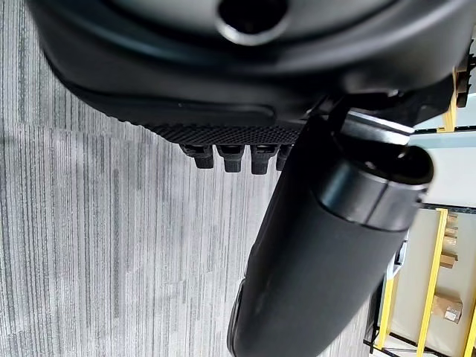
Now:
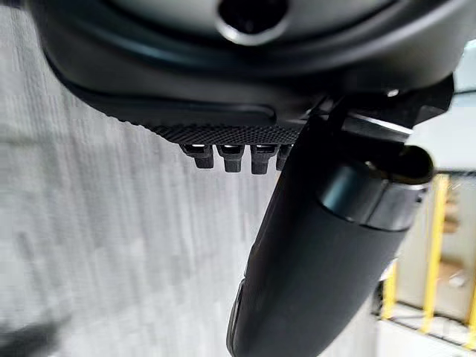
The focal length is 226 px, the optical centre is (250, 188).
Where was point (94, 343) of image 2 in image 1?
[140, 283]
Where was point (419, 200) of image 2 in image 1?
on the gripper
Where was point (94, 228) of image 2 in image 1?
[161, 180]
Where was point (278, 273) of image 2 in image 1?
on the gripper
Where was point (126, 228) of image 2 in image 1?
[182, 188]
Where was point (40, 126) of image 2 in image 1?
hidden
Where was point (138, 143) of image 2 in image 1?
hidden
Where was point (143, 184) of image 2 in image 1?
hidden
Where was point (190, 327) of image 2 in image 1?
[212, 296]
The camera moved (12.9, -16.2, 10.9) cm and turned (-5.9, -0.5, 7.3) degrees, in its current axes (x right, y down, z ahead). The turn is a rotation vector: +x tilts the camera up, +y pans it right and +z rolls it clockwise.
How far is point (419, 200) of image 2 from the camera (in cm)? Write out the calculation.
In image 1: it moves with the camera, so can't triangulate
Depth by eye ~ 5.5 cm
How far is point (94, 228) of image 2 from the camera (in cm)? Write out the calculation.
In image 1: (161, 180)
Lens distortion: small
With the camera's turn undone = (161, 180) rotated by (5.9, 0.5, -7.3) degrees = (161, 168)
Shift in x = 161 - 94 = 67 px
Pixels from centre = 161 - 250 = -89 px
Depth = (focal length * move right - pixels from centre * move ahead) / shift = (226 * 12.9 - (-89) * 10.9) / 67 = (2915.4 - (-970.1)) / 67 = 3885.5 / 67 = 58.0 cm
